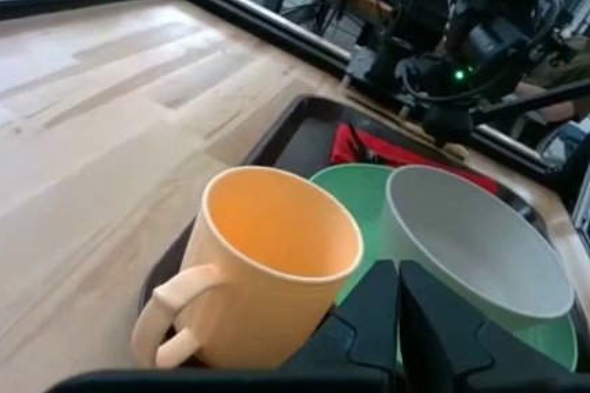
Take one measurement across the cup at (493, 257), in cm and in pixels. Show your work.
Physical span ≈ 16.6 cm
Opposite edges: (387, 195), (571, 304)
Apparent span = sqrt((571 - 387)^2 + (304 - 195)^2) = 214 px
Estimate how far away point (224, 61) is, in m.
0.592
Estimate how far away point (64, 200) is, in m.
0.294
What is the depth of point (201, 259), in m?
0.210
